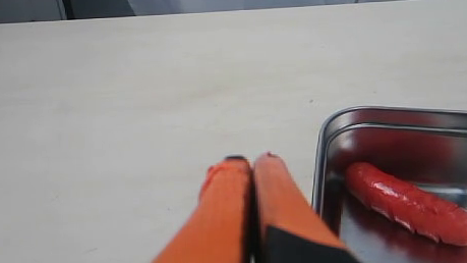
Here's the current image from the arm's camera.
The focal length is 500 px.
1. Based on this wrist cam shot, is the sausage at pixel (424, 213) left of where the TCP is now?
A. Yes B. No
B.
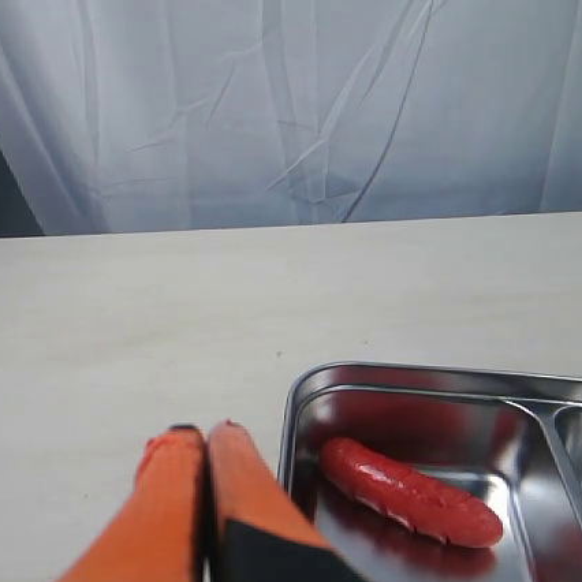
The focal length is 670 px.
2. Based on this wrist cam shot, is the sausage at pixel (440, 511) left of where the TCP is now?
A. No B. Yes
A.
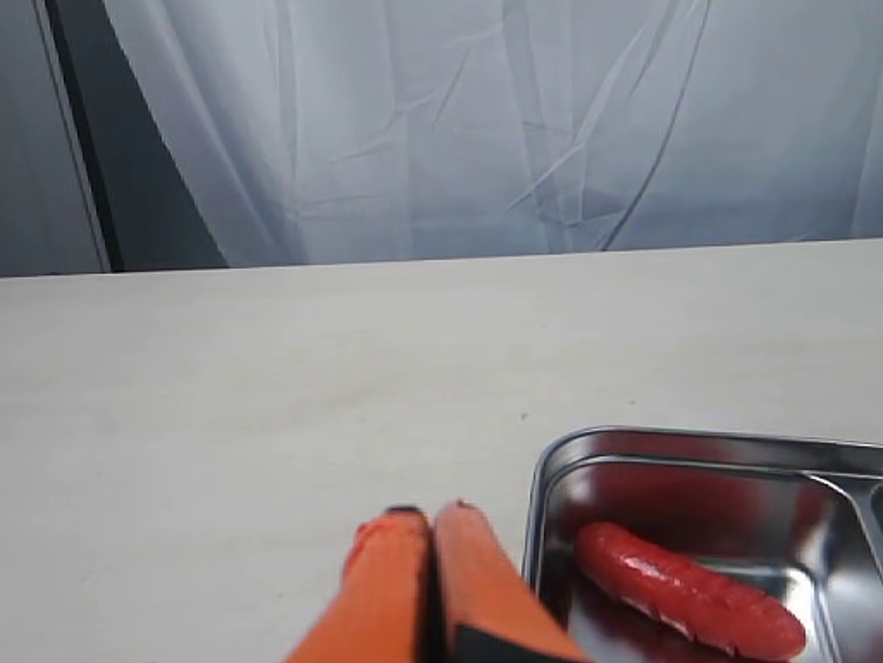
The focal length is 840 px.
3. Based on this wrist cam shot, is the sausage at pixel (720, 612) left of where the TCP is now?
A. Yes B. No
B.
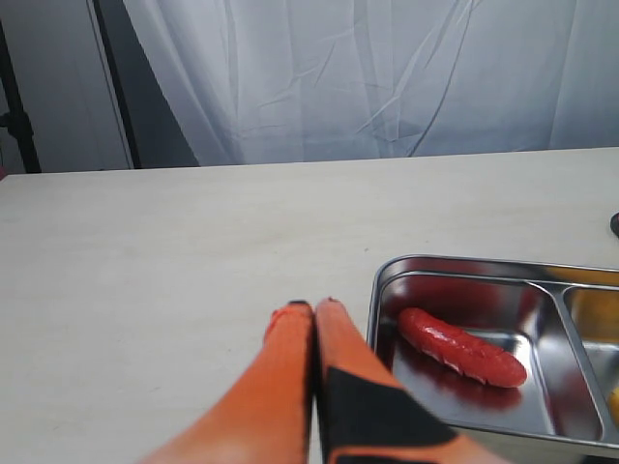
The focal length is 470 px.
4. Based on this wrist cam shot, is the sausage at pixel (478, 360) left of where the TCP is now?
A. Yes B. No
B.
